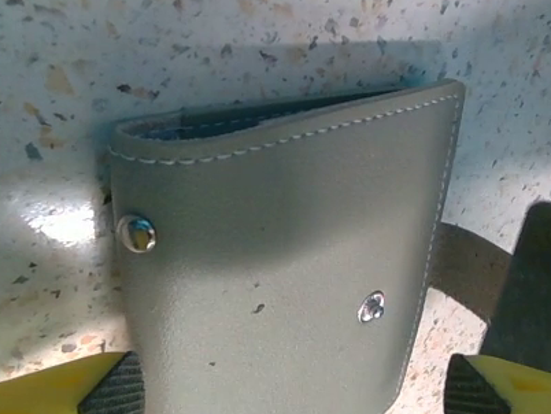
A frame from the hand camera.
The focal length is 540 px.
Question: what is distance of the surface at (236, 214) to the camera
[mm] A rough figure will do. Number only.
Answer: 90

Question: Estimate how far from the lens the surface at (531, 45) is. [mm] A rough figure will do. Number only.
Answer: 144

Question: Which is at less depth: the surface at (100, 8) or the surface at (259, 339)?
Answer: surface at (100, 8)

Question: Could you tell me how far apart the surface at (100, 8) and the surface at (350, 78) really are (mm)? A rough figure will do. Number only.
Answer: 54

Question: Give the depth of the surface at (71, 241) relative to the camera. [mm] A rough figure will do. Number only.
Answer: 94

Question: Estimate the camera's range to the surface at (350, 78). [mm] A rough figure will do. Number only.
Answer: 113

